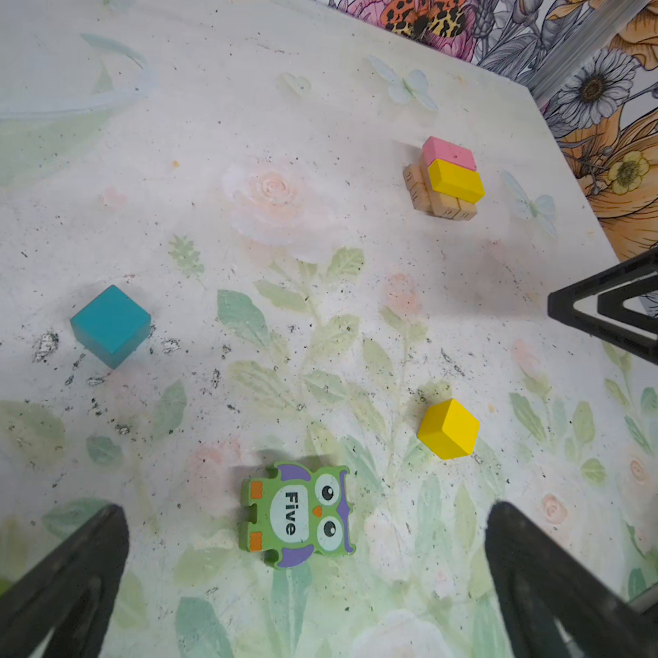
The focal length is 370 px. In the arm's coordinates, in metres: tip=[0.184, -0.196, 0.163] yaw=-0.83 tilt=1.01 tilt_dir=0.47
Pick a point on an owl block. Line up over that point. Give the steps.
Owl block: at (298, 505)
Where the gripper would land: (201, 530)
Error right in the picture: about 0.054 m
Error up in the picture: about 0.012 m
Picture right, in the arm's axes = (cos(yaw), sin(yaw)) = (cos(-0.83), sin(-0.83)) = (0.675, -0.738)
Picture up, in the arm's axes = (-sin(yaw), cos(yaw)) = (0.738, 0.675)
Move = error right * picture right + error up * picture up = 0.054 * (0.675, -0.738) + 0.012 * (0.738, 0.675) = (0.045, -0.032) m
Target = tip + move = (0.184, -0.196) + (0.045, -0.032) = (0.229, -0.228) m
Distance to move = sqrt(0.045^2 + (-0.032)^2) = 0.055 m
Lined up to begin with (within 0.02 m)? 0.055 >= 0.02, so no
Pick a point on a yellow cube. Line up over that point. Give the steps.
Yellow cube: at (448, 430)
Where the gripper would land: (201, 530)
Error right in the picture: about 0.171 m
Error up in the picture: about 0.061 m
Picture right, in the arm's axes = (cos(yaw), sin(yaw)) = (cos(-0.83), sin(-0.83)) = (0.675, -0.738)
Picture up, in the arm's axes = (-sin(yaw), cos(yaw)) = (0.738, 0.675)
Move = error right * picture right + error up * picture up = 0.171 * (0.675, -0.738) + 0.061 * (0.738, 0.675) = (0.160, -0.085) m
Target = tip + move = (0.184, -0.196) + (0.160, -0.085) = (0.344, -0.281) m
Distance to move = sqrt(0.160^2 + (-0.085)^2) = 0.181 m
Lined up to begin with (within 0.02 m)? 0.181 >= 0.02, so no
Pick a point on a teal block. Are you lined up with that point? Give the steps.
Teal block: at (112, 323)
Where the gripper would land: (201, 530)
Error right in the picture: about -0.068 m
Error up in the picture: about 0.099 m
Picture right, in the arm's axes = (cos(yaw), sin(yaw)) = (cos(-0.83), sin(-0.83)) = (0.675, -0.738)
Picture up, in the arm's axes = (-sin(yaw), cos(yaw)) = (0.738, 0.675)
Move = error right * picture right + error up * picture up = -0.068 * (0.675, -0.738) + 0.099 * (0.738, 0.675) = (0.027, 0.117) m
Target = tip + move = (0.184, -0.196) + (0.027, 0.117) = (0.211, -0.079) m
Distance to move = sqrt(0.027^2 + 0.117^2) = 0.120 m
Lined up (within 0.02 m)? 0.120 >= 0.02, so no
